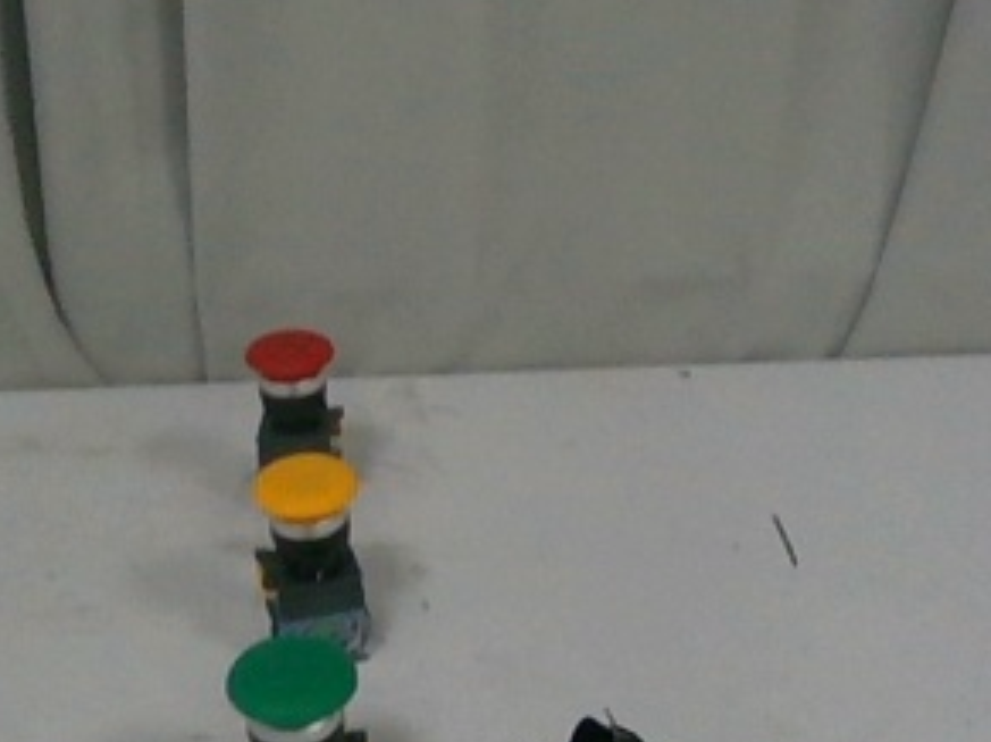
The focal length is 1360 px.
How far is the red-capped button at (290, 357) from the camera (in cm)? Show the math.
Real span: about 3.7 cm
Opposite edges: (246, 357), (332, 357)
Span in pixels = 332 - 246 = 86 px
Distance from the camera = focal length * real span / span in pixels = 1360 * 3.7 / 86 = 58.5 cm
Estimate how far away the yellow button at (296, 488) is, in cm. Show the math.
Real span: about 3.6 cm
Opposite edges: (257, 488), (355, 488)
Span in pixels = 355 - 257 = 98 px
Distance from the camera = focal length * real span / span in pixels = 1360 * 3.6 / 98 = 50.0 cm
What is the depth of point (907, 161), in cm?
64.5
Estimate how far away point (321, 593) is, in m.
0.504
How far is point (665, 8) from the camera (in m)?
0.594
